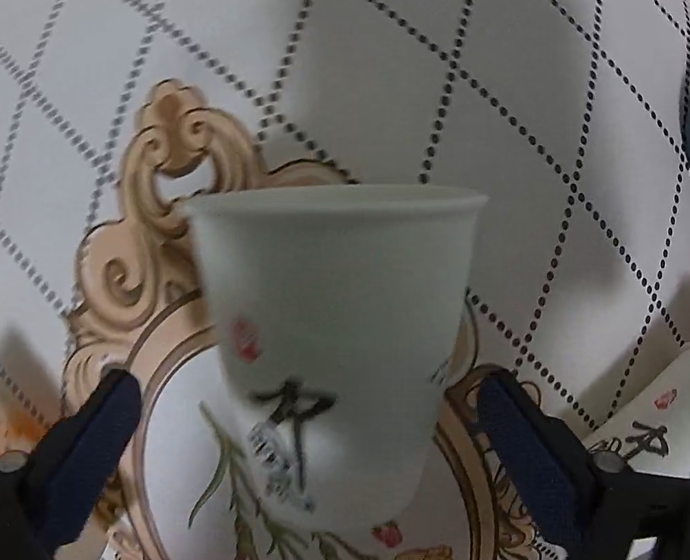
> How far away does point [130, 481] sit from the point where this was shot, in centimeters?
12.1 centimeters
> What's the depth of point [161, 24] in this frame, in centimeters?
10.1 centimeters
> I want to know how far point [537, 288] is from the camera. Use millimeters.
113 millimeters
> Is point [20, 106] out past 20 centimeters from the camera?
Nope
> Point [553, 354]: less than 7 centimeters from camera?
Nope
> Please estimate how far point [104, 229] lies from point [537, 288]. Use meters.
0.127 meters
